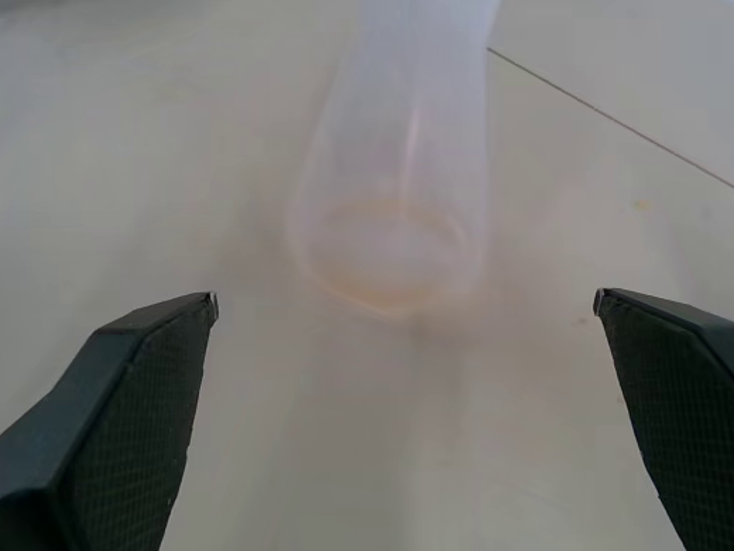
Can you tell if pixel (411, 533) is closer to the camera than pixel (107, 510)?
no
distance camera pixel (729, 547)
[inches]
2.6
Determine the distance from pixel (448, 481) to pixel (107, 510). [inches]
4.9
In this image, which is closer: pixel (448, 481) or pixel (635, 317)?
pixel (635, 317)
